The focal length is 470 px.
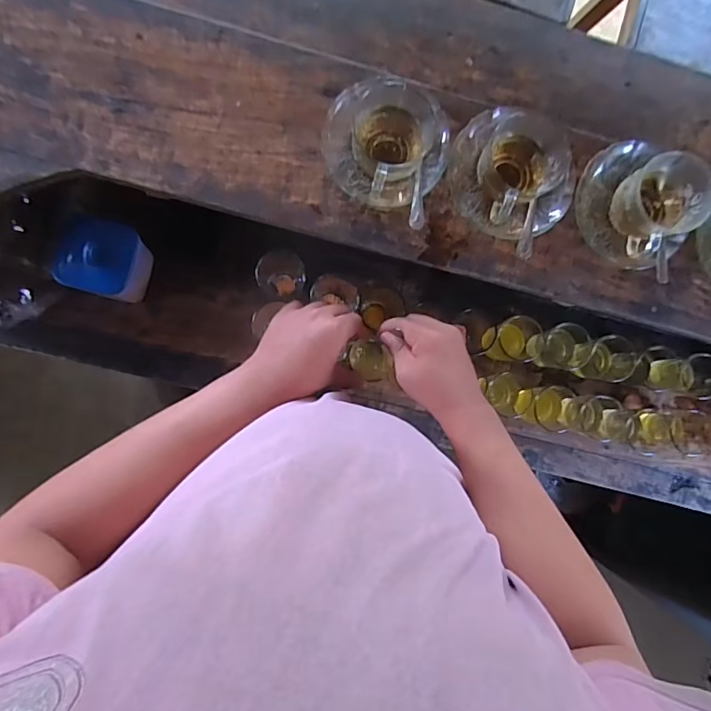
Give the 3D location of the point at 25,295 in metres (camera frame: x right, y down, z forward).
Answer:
(-0.400, -0.073, 0.574)

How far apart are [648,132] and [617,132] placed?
0.045 meters

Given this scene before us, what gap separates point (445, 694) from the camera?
0.703ft

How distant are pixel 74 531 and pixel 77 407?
1.166 metres

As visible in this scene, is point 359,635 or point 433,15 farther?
point 433,15

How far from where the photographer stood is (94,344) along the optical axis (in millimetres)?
628

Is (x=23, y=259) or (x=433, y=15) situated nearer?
(x=23, y=259)

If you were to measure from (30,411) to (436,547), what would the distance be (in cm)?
141.7

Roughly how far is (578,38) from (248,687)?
87.1cm

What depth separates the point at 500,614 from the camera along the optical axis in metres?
0.268

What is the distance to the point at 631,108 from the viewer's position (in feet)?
2.306

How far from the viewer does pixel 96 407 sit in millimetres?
1410

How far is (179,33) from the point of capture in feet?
1.696

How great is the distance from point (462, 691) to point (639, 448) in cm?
57.9

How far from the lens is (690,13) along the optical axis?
83.3cm

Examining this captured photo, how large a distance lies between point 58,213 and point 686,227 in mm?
708

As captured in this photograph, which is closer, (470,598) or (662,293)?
(470,598)

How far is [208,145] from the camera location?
0.519 meters

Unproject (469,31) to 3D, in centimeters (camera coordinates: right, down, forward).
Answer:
(16.4, -46.9, 68.5)

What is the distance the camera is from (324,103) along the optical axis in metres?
0.529

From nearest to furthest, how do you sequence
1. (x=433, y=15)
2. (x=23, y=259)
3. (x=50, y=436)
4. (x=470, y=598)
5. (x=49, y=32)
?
(x=470, y=598), (x=49, y=32), (x=23, y=259), (x=433, y=15), (x=50, y=436)

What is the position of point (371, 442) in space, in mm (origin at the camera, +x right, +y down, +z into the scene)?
(13, 73, 396)

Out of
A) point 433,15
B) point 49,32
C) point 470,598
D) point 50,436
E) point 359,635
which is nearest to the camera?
point 359,635
